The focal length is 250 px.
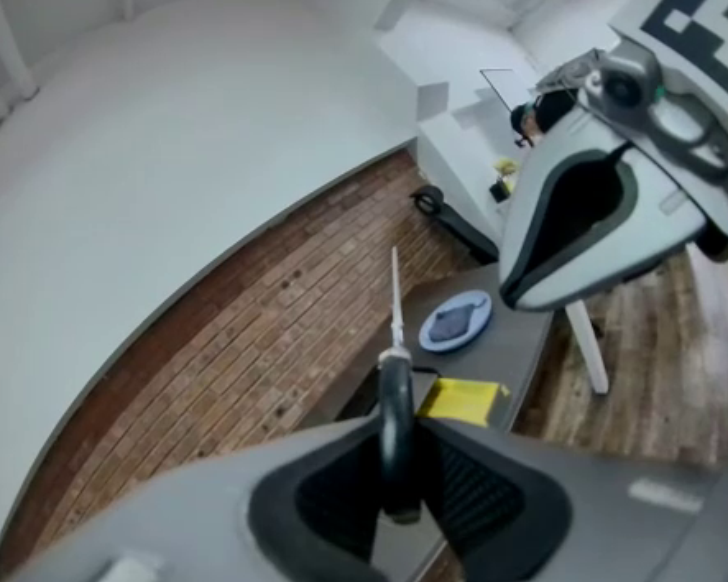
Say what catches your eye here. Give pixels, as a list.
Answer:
- scissors (393,374)

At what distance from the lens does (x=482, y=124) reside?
6.018 feet

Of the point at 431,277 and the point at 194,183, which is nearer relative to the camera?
the point at 194,183

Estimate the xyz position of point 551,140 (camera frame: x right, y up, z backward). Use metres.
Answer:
(0.101, 0.085, -0.103)

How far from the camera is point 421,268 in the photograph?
1.370 m

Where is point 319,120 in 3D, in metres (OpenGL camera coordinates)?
(-0.230, 0.828, -1.080)

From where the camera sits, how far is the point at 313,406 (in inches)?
39.38

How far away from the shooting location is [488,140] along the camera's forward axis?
184.9 centimetres

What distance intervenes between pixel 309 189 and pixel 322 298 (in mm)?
476

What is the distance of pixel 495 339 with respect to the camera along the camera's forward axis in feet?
1.826

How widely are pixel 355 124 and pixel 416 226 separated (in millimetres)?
655

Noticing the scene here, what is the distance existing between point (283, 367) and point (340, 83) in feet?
4.943

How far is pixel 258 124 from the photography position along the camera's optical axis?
95.3 cm

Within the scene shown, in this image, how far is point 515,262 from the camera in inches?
4.70

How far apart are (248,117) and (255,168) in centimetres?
27.5

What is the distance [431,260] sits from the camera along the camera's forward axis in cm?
141.2

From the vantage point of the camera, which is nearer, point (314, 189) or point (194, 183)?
point (194, 183)

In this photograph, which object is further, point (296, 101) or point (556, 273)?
point (296, 101)
